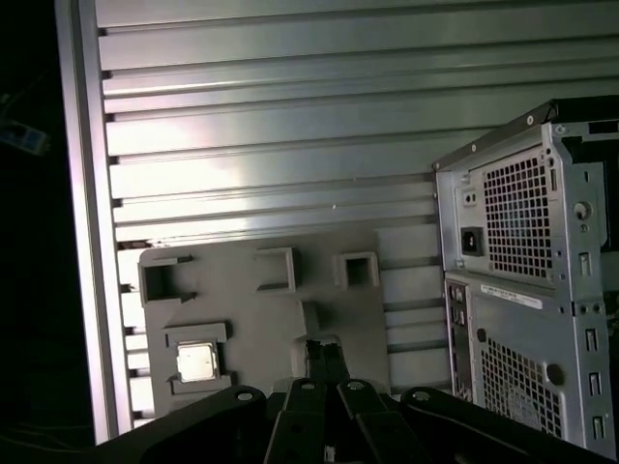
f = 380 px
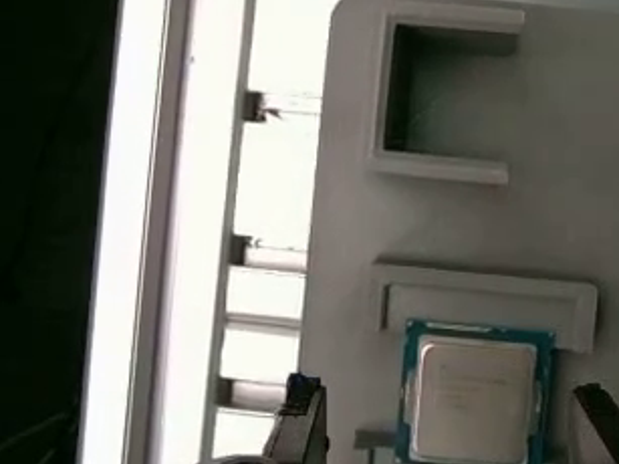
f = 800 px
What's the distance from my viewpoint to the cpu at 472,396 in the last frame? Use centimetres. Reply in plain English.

I'd say 20 centimeters.

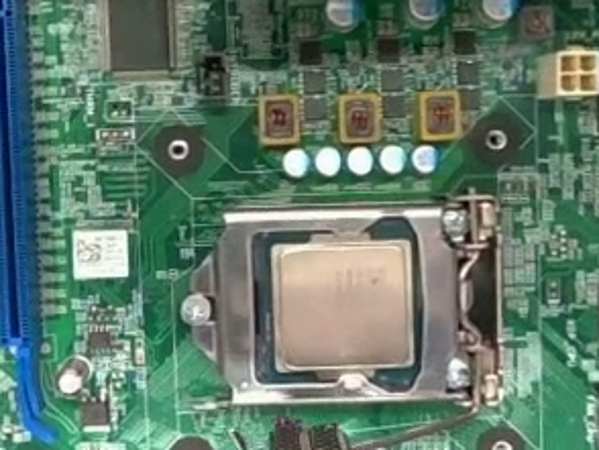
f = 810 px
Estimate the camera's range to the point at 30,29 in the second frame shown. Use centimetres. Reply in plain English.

The point at 30,29 in the second frame shown sits about 111 centimeters away.

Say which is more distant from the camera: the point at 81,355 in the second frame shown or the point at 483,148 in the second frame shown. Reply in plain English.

The point at 81,355 in the second frame shown is more distant.

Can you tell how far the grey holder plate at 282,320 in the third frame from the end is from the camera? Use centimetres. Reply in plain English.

Its depth is about 35 centimeters.

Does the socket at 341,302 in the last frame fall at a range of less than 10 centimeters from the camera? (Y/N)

N

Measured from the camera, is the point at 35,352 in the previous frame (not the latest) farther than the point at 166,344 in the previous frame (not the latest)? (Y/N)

Y

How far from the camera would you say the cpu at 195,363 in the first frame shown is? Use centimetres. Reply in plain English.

Looks like 34 centimeters.

